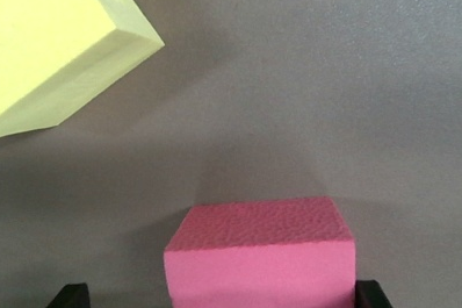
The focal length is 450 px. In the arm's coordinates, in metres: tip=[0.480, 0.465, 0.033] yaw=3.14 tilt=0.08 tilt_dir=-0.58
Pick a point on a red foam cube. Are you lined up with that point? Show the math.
Red foam cube: at (261, 293)
Going straight down, the gripper lands at: (222, 289)
Offset right in the image ≈ 0.015 m
Offset up in the image ≈ 0.010 m
Image right, in the arm's axes = (cos(yaw), sin(yaw)) = (cos(3.14), sin(3.14)) = (-1.000, 0.002)
Image up, in the arm's axes = (-sin(yaw), cos(yaw)) = (-0.002, -1.000)
Move = offset right × image right + offset up × image up = 0.015 × (-1.000, 0.002) + 0.010 × (-0.002, -1.000) = (-0.015, -0.010) m
New position = tip + move = (0.480, 0.465) + (-0.015, -0.010) = (0.465, 0.455) m
Length of the move = √((-0.015)² + (-0.010)²) = 0.018 m
Lined up (within 0.02 m)? 0.018 < 0.02, so yes
